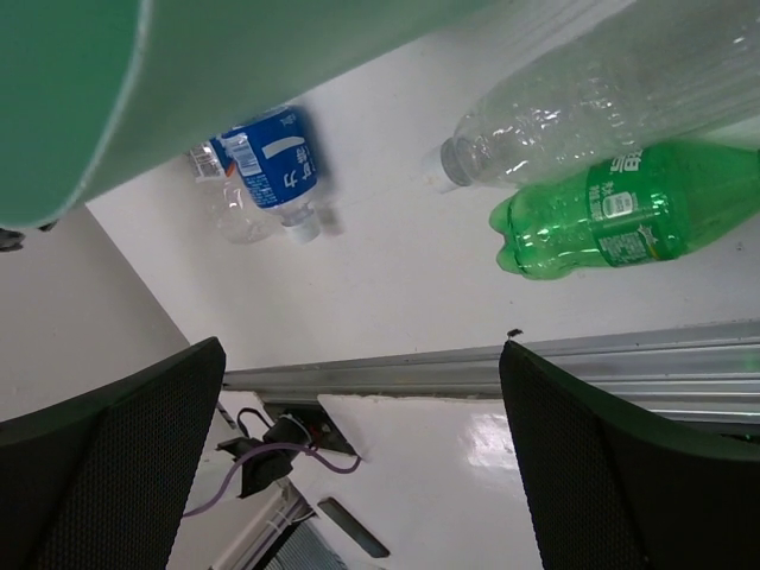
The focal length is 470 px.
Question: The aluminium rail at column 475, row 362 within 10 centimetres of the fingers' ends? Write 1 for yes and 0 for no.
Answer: 0

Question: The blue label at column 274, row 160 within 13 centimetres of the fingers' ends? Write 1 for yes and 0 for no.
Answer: 0

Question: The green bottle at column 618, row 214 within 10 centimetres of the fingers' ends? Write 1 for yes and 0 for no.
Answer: 0

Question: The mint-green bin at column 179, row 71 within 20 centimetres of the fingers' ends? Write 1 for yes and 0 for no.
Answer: 1

